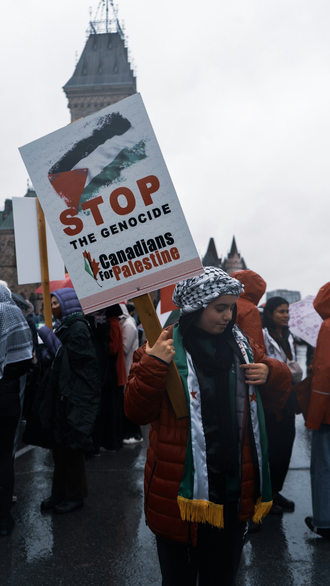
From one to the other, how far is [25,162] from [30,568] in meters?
2.69

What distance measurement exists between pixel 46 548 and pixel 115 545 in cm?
49

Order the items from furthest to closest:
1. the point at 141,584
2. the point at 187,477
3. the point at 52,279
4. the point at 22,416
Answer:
1. the point at 22,416
2. the point at 52,279
3. the point at 141,584
4. the point at 187,477

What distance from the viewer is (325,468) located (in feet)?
12.4

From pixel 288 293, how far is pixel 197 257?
143ft

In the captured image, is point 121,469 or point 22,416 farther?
point 22,416

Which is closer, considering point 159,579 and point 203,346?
point 203,346

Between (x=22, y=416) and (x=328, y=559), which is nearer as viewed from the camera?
(x=328, y=559)

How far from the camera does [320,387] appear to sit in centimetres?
359

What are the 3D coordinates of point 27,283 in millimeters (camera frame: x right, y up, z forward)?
(-1254, 90, 4383)

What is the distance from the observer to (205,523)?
6.60 ft

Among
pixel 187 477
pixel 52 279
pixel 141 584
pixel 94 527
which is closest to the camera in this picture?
pixel 187 477

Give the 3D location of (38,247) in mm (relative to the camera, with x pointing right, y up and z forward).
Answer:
(-1154, 416, 4402)

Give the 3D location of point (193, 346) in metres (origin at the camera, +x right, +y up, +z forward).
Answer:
(0.12, -0.24, 2.13)

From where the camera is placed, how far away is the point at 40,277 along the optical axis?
4352 millimetres

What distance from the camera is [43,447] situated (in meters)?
4.04

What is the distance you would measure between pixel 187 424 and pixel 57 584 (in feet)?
5.92

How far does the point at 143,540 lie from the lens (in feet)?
12.0

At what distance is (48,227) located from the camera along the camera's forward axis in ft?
15.3

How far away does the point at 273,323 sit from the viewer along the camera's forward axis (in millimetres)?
4574

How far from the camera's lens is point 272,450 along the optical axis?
4164 mm

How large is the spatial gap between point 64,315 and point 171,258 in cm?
240

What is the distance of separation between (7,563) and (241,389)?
7.58 feet
